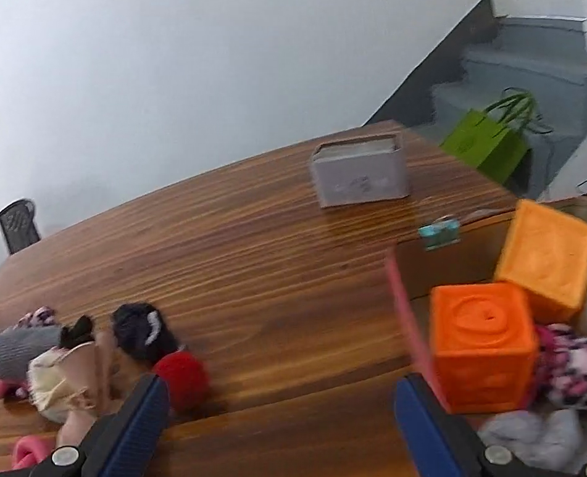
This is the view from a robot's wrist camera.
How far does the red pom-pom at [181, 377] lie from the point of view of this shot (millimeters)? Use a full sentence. The picture puts the red pom-pom at [181, 377] at a depth of 229 millimetres.
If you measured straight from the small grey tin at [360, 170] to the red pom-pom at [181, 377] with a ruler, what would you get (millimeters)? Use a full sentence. The small grey tin at [360, 170] and the red pom-pom at [181, 377] sit about 297 millimetres from each other.
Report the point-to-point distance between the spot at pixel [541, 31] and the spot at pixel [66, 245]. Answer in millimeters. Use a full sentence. A straight line from the spot at pixel [541, 31] to the spot at pixel [66, 245] would be 1882 millimetres long.
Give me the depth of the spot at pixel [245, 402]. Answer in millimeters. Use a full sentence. Along the camera's viewing axis, the spot at pixel [245, 402] is 236 millimetres out.
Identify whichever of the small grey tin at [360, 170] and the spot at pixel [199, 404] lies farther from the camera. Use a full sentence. Out of the small grey tin at [360, 170] and the spot at pixel [199, 404], the one further from the camera is the small grey tin at [360, 170].
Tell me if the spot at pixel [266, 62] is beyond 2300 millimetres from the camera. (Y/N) N.
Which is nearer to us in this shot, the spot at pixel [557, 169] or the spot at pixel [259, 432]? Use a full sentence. When the spot at pixel [557, 169] and the spot at pixel [259, 432] are compared by distance to the camera, the closer is the spot at pixel [259, 432].
